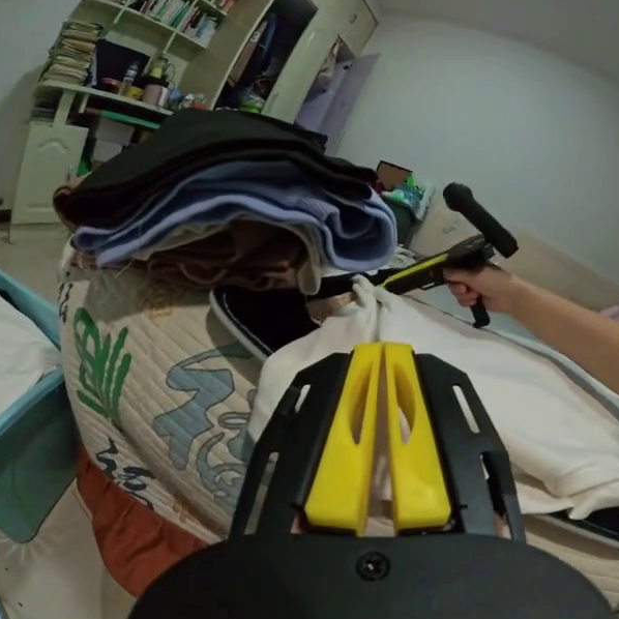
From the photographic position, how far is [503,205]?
3138 millimetres

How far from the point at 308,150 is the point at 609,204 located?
4.539 meters

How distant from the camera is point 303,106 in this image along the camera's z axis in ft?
12.996

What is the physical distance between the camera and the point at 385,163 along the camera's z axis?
3861mm

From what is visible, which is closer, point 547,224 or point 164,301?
point 164,301

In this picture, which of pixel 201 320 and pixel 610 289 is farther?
pixel 610 289

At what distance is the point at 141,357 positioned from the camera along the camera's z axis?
0.362 meters

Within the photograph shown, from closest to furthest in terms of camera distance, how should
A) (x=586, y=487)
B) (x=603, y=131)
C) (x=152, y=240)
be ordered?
(x=586, y=487) → (x=152, y=240) → (x=603, y=131)

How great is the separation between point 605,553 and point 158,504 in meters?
0.702

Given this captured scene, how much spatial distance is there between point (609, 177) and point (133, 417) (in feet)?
16.245

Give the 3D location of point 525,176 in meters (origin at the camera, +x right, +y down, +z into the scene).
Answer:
(2.736, -1.895, 2.935)

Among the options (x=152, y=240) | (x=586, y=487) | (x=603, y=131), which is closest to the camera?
(x=586, y=487)

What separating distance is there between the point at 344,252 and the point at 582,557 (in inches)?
18.02

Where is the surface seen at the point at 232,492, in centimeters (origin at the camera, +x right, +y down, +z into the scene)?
(-9.9, 20.3, 29.2)

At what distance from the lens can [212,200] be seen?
0.288m

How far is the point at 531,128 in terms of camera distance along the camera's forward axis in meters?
2.765

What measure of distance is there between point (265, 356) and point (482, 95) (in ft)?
15.756

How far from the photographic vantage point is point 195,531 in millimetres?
448

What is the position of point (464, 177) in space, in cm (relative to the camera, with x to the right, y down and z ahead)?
(199.2, -186.5, 335.4)

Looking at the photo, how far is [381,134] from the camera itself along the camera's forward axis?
12.806 feet

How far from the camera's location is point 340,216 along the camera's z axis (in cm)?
33.0

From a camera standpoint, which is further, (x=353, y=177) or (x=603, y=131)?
(x=603, y=131)

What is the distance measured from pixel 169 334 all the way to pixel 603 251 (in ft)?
14.902
